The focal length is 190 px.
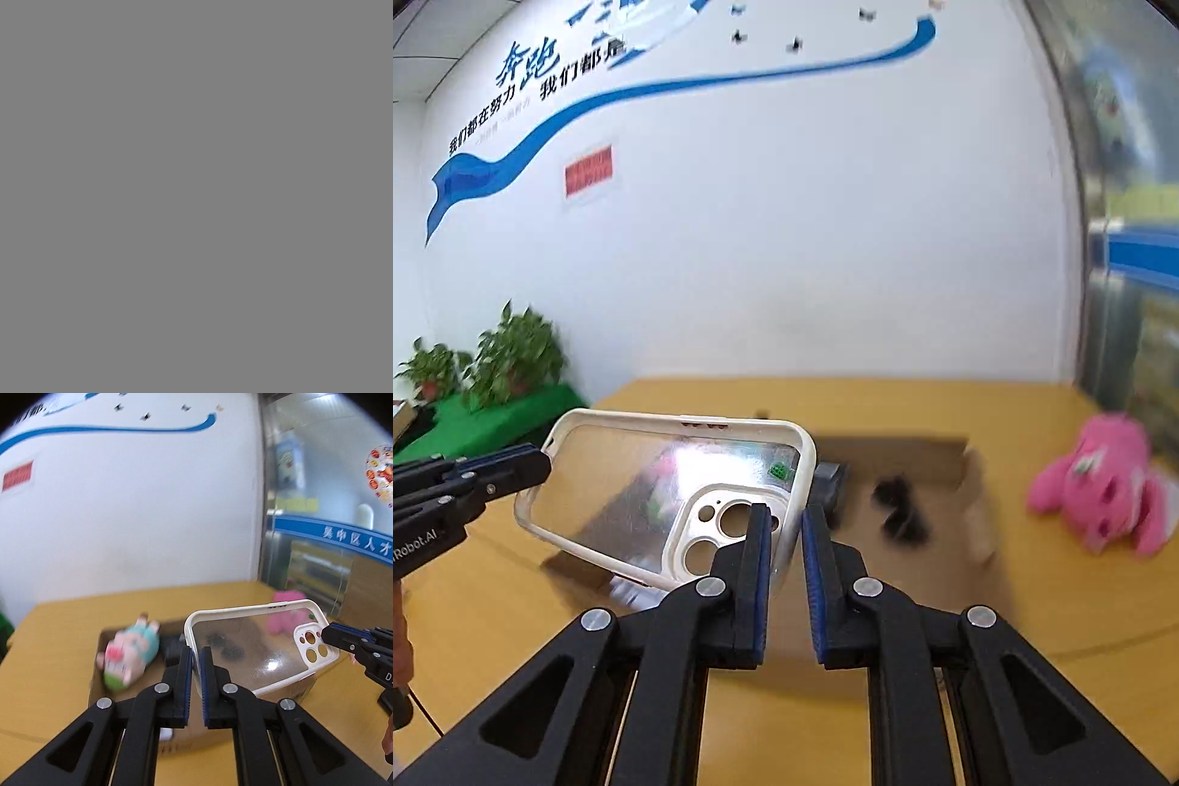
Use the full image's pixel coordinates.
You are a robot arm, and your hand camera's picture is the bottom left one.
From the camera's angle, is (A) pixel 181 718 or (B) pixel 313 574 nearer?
(A) pixel 181 718

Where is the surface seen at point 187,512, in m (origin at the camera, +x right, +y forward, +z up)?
(-0.048, 0.886, 0.396)

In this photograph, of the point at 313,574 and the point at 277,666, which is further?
the point at 313,574

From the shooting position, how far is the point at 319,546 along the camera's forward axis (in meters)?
0.746

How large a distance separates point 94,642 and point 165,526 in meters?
0.625

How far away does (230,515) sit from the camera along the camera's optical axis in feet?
3.165

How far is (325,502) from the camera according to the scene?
650 mm

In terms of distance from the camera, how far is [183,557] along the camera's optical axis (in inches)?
37.93

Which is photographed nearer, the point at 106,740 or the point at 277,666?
the point at 106,740

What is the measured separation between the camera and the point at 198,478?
0.838 m

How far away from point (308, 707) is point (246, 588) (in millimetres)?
750

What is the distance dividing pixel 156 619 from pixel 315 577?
78.4 centimetres

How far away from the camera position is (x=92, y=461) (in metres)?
0.630

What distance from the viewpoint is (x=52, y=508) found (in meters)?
0.640

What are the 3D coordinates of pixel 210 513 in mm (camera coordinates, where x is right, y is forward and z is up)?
(74, 926, 407)

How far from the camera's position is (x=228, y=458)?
33.04 inches

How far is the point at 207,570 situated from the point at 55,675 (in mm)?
879
